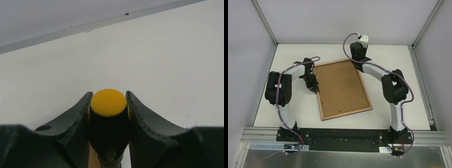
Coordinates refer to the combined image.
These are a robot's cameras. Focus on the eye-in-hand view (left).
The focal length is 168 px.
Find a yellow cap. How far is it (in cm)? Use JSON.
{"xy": [108, 103], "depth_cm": 10.5}
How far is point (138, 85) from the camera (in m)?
0.303
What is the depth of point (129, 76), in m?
0.312
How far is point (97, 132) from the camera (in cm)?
10.2
